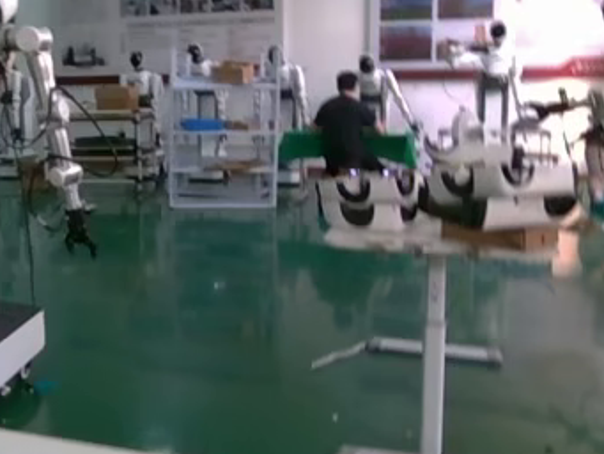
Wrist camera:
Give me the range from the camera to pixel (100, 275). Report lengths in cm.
395
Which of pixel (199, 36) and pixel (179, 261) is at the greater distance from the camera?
pixel (199, 36)
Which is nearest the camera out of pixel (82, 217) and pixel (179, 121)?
pixel (82, 217)
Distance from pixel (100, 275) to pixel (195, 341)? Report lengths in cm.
123
